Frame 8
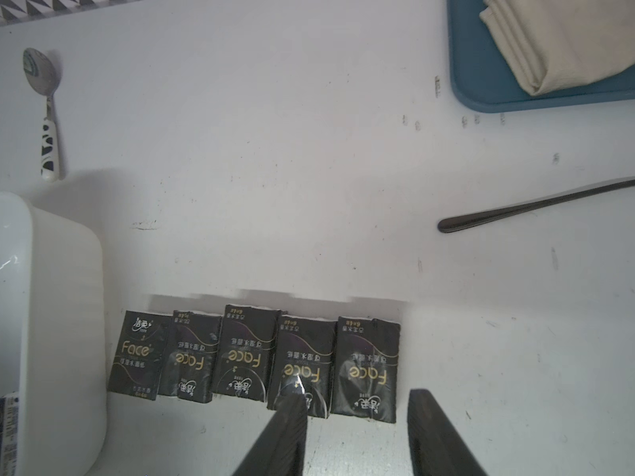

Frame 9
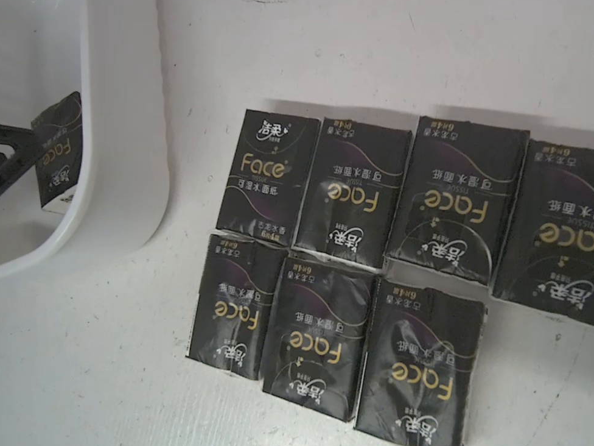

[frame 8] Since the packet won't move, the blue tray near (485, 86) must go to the left in the image to meet it.
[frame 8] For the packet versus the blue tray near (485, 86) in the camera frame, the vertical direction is down.
